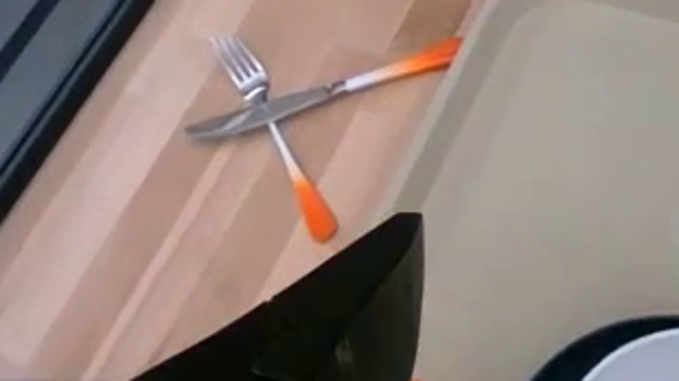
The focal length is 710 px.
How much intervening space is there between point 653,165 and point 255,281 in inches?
11.31

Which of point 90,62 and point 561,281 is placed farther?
point 90,62

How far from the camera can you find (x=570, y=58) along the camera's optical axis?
49.8 centimetres

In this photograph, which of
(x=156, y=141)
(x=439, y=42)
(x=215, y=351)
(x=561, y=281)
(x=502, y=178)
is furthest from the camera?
(x=156, y=141)

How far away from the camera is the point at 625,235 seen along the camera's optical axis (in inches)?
17.13

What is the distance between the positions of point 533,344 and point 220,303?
0.729ft

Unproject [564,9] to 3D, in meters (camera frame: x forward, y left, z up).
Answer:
(0.515, -0.171, 0.138)

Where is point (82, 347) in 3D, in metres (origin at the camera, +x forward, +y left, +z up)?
(0.557, 0.179, -0.110)

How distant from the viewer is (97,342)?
553 millimetres

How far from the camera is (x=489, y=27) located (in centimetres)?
51.8

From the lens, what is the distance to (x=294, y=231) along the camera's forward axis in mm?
529

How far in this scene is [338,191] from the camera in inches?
20.83

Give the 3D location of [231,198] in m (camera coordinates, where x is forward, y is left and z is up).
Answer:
(0.561, 0.078, -0.005)

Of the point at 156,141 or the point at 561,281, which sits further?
the point at 156,141

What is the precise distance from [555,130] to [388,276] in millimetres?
425

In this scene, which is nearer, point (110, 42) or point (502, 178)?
point (502, 178)

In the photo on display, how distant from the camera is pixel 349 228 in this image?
0.51 meters

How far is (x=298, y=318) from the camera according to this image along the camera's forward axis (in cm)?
7.4

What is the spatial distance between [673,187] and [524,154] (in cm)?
10.3

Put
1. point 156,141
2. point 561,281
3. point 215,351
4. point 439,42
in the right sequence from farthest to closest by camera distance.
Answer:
point 156,141, point 439,42, point 561,281, point 215,351

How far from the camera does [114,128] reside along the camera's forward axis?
63.0 centimetres

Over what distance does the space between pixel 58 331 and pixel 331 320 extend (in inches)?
21.30

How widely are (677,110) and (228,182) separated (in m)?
0.34
